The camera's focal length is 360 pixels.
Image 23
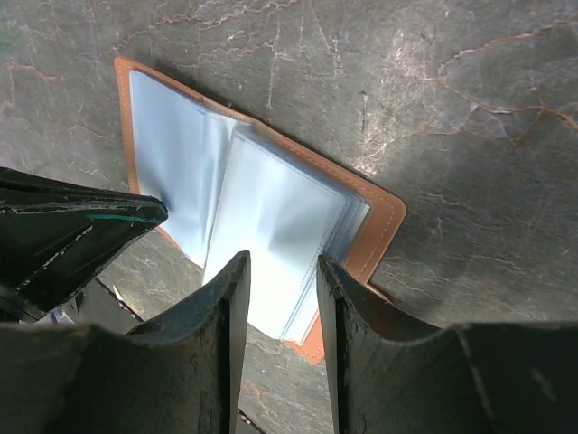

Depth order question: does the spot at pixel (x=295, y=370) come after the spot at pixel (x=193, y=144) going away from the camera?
yep

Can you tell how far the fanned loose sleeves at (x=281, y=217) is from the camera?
It's 14.8 cm away.

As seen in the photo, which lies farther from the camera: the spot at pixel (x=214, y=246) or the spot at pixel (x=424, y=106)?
That would be the spot at pixel (x=214, y=246).

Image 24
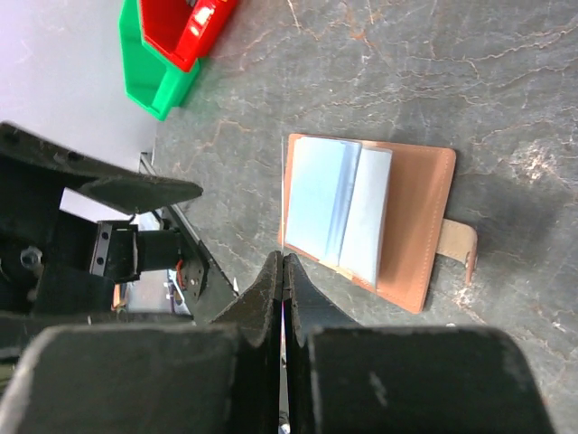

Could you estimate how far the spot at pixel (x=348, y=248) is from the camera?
The camera is 26.3 cm from the spot at pixel (x=348, y=248).

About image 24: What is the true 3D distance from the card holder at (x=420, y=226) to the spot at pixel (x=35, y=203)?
approx 24.1 cm

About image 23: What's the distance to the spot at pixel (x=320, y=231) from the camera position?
It's about 14.0 cm away.

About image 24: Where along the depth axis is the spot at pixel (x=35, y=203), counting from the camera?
I'd say 21.9 cm.

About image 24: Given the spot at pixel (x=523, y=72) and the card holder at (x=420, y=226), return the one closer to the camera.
The nearer one is the spot at pixel (x=523, y=72).

